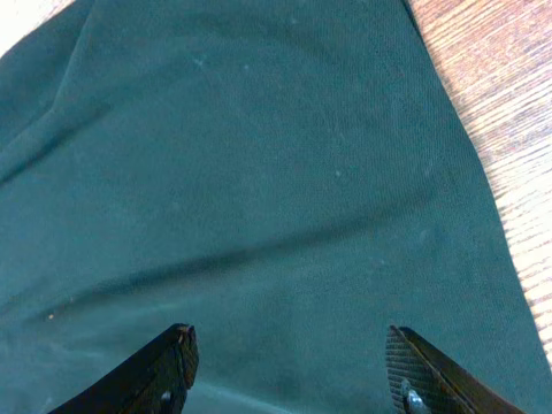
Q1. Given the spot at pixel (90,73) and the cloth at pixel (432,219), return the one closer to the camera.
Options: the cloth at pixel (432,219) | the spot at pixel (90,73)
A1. the cloth at pixel (432,219)

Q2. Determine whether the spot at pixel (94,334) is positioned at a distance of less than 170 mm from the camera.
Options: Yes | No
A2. No

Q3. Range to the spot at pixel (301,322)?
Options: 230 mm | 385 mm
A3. 230 mm

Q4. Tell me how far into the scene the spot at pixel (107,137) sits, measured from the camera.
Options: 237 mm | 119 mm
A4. 237 mm

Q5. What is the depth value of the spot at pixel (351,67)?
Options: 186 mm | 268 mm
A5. 186 mm

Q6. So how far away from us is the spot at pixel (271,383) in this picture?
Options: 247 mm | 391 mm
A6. 247 mm

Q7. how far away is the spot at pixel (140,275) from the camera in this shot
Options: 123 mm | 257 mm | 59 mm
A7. 257 mm

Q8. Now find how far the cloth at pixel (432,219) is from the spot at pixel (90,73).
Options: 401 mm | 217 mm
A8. 217 mm

